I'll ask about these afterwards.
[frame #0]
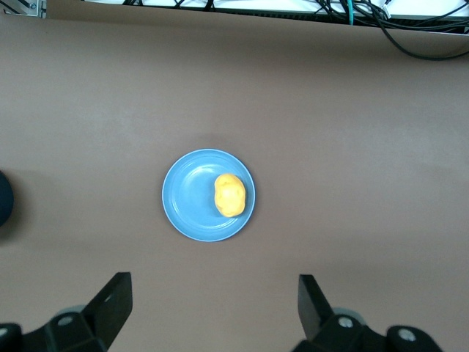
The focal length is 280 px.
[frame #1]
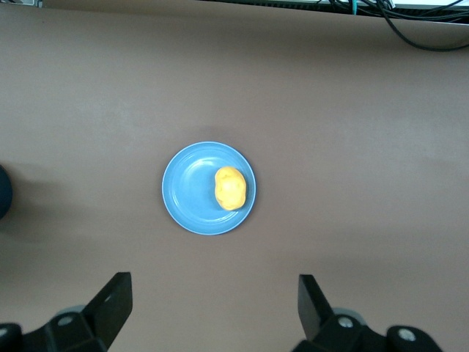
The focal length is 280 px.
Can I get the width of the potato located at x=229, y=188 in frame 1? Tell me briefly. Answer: roughly 61mm
